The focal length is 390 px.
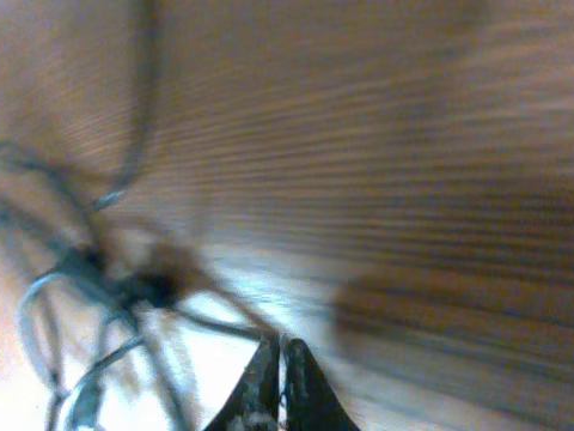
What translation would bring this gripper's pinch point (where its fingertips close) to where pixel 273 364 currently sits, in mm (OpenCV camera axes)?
(-3, -5, -18)

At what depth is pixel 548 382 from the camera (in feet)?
0.223

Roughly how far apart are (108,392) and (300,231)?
173 mm

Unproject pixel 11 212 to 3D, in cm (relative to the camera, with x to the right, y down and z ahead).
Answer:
(-17.9, -0.2, 25.0)

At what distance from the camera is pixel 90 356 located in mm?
212

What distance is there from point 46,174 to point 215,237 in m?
0.129

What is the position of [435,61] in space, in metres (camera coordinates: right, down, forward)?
(0.026, -0.027, 0.067)

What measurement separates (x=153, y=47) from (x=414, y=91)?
0.082 metres

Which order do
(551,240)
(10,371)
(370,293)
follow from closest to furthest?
1. (551,240)
2. (370,293)
3. (10,371)

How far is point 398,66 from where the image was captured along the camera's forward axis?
0.071 meters

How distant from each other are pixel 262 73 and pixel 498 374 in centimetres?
8.1

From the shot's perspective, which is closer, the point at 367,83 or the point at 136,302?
the point at 367,83

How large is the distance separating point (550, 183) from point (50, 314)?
0.891 feet

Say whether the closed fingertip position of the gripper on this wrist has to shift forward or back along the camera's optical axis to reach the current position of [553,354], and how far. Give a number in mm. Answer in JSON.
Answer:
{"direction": "back", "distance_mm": 29}

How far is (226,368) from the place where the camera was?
13.1 centimetres

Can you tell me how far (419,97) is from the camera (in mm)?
70

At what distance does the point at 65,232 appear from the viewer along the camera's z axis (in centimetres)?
19.7

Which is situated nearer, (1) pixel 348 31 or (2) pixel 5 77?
(1) pixel 348 31

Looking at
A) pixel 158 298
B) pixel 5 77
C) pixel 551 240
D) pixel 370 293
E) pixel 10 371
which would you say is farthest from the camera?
pixel 10 371

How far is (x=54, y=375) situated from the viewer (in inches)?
10.89

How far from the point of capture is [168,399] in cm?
16.2

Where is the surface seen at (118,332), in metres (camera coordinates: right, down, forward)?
(-0.076, 0.053, 0.174)

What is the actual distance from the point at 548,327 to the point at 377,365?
38 millimetres

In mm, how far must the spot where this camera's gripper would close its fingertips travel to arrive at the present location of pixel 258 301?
22

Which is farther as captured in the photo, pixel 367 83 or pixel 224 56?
pixel 224 56

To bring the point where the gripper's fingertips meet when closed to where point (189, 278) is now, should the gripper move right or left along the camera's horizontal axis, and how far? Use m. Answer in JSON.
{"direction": "left", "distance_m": 0.033}

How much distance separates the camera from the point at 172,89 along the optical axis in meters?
0.114
